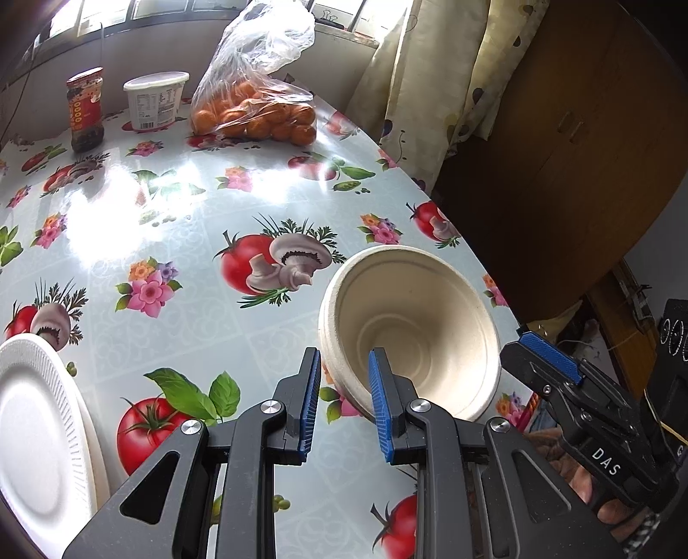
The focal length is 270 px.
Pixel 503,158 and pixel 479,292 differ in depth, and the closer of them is pixel 479,292.
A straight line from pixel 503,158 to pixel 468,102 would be 23 centimetres long.
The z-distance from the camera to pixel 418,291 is 20 centimetres.
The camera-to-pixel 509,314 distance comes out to 30 centimetres.
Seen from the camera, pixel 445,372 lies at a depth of 18 centimetres.
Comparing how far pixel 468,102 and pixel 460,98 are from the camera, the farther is pixel 468,102.
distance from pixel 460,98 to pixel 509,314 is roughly 45 centimetres
